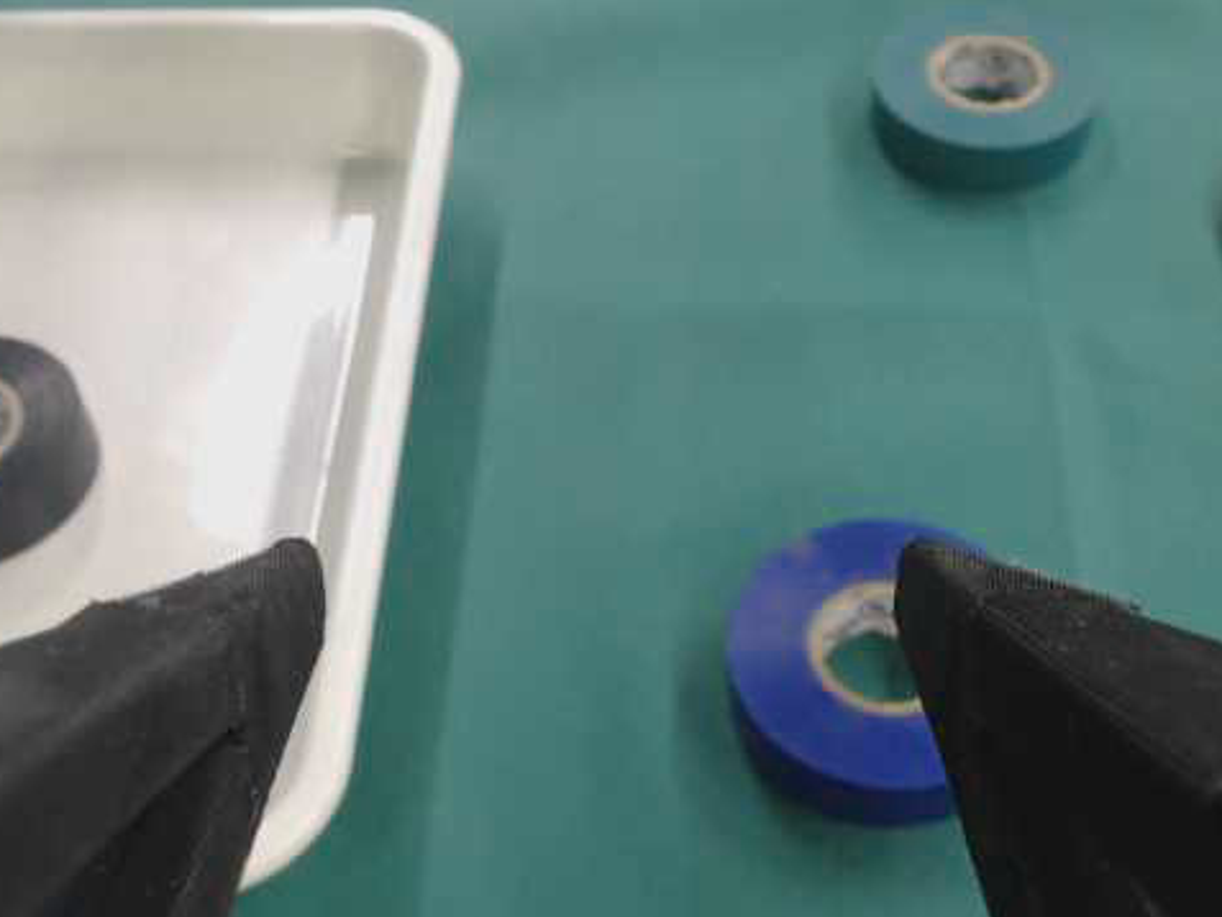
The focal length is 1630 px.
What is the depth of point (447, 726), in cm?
39.9
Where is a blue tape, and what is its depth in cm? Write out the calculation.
Position in the image: (979, 144)
Edge pixels: (877, 98), (1095, 98)
Size in pixels = 1095 - 877 = 218 px
Physical size ~ 6.7 cm
Distance = focal length * physical size / size in pixels = 1630 * 6.7 / 218 = 50.1 cm
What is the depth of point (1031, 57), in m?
0.518
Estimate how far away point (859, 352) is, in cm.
46.8
